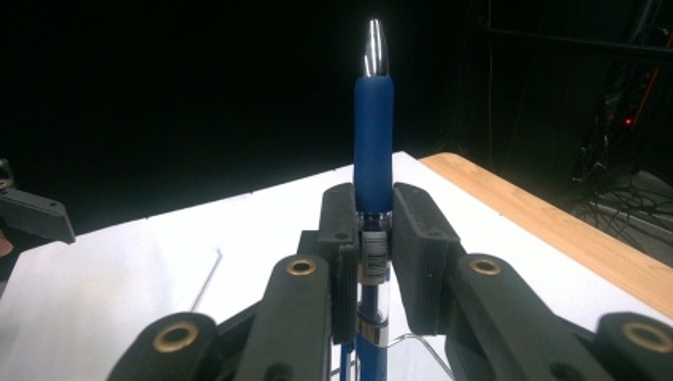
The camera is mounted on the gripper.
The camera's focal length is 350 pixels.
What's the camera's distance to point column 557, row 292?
I'd say 299 mm.

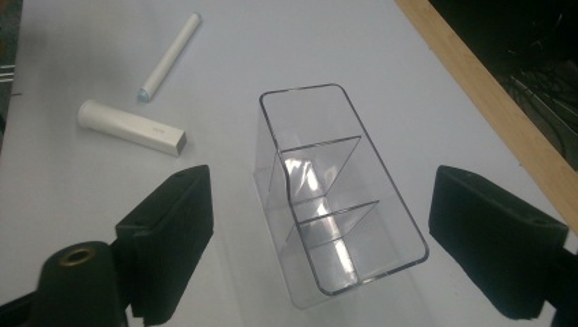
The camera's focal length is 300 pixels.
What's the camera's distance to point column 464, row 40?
I'd say 1445 mm.

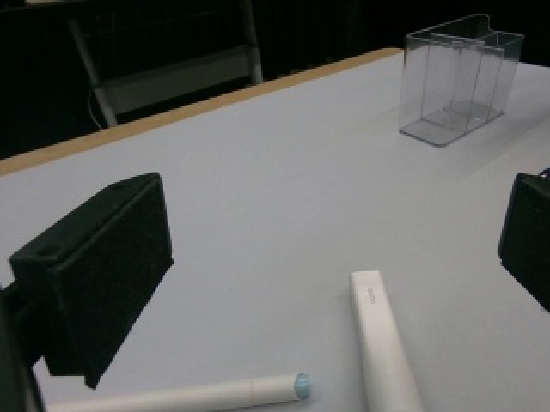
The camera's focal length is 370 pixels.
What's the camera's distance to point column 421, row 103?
I'd say 375 mm.

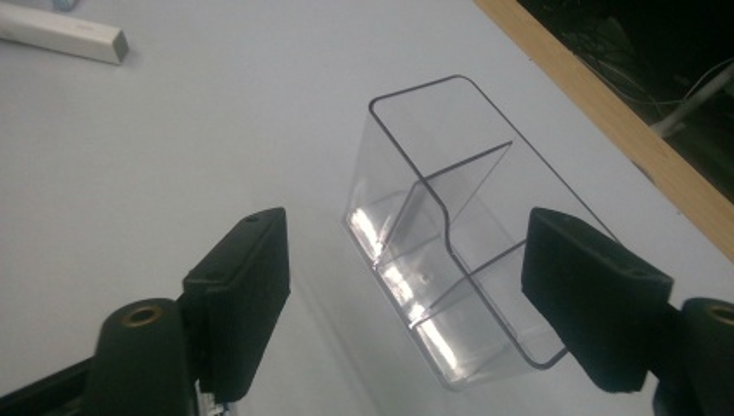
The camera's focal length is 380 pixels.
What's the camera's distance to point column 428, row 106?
I'd say 190 mm.

